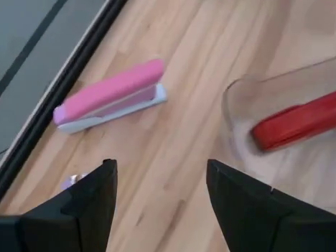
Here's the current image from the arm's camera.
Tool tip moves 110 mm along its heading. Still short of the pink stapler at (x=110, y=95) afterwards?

yes

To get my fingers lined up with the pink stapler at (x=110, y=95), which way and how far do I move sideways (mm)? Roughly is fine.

left: 53 mm

